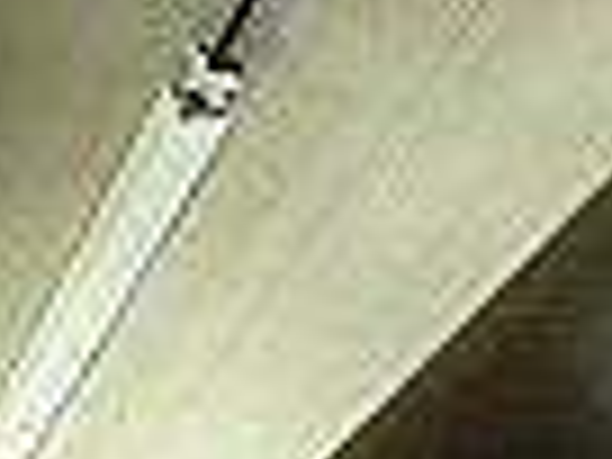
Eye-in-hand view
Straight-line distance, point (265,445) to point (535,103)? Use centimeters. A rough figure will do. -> 55
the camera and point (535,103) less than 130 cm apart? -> Yes
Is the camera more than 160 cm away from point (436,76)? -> No
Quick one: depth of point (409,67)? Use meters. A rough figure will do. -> 0.77
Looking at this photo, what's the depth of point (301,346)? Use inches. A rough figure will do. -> 37
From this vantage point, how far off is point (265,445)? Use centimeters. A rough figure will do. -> 103
